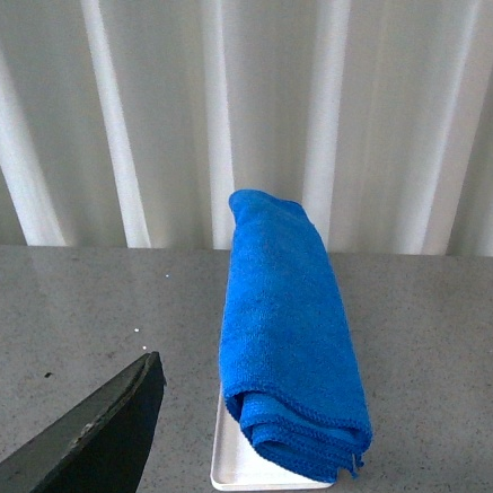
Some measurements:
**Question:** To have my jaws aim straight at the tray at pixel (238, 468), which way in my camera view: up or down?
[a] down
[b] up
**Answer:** a

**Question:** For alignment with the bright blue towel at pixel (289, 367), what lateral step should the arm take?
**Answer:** 0.014 m to the left.

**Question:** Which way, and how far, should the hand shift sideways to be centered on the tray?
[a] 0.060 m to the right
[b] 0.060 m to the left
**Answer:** b

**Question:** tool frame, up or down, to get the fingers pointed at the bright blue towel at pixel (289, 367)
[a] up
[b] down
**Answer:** b

